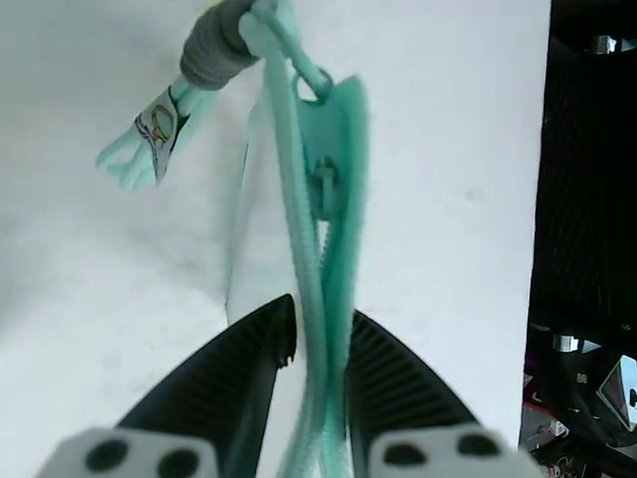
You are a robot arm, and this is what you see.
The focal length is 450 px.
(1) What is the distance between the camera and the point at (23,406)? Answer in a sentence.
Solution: The point at (23,406) appears at a camera distance of 9.9 inches.
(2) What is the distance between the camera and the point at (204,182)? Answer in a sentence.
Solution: The point at (204,182) appears at a camera distance of 11.5 inches.
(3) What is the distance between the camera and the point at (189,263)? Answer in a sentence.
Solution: The point at (189,263) appears at a camera distance of 11.6 inches.
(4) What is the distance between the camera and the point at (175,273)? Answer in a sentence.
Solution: The point at (175,273) appears at a camera distance of 11.4 inches.
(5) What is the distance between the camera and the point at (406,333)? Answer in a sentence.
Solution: The point at (406,333) appears at a camera distance of 16.5 inches.
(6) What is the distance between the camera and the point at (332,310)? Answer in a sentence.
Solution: The point at (332,310) appears at a camera distance of 4.8 inches.
